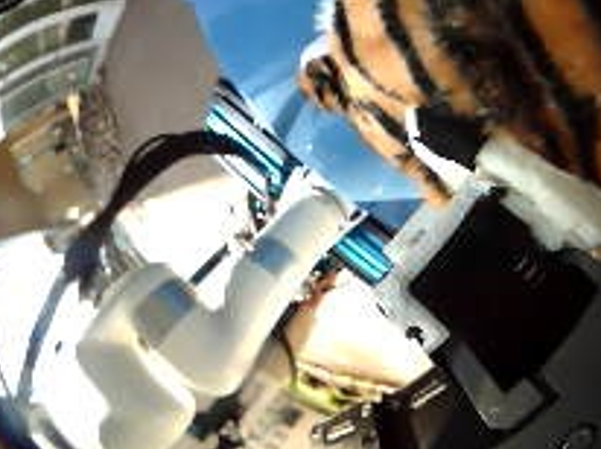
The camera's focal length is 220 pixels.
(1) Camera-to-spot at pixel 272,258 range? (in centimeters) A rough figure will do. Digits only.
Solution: 30
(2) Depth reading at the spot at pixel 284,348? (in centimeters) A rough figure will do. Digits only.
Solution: 80
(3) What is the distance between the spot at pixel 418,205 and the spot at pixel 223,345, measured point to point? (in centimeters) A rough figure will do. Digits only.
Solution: 29
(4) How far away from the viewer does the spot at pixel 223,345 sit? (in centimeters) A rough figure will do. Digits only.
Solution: 24
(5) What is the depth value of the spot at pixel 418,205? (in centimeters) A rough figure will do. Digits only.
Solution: 25
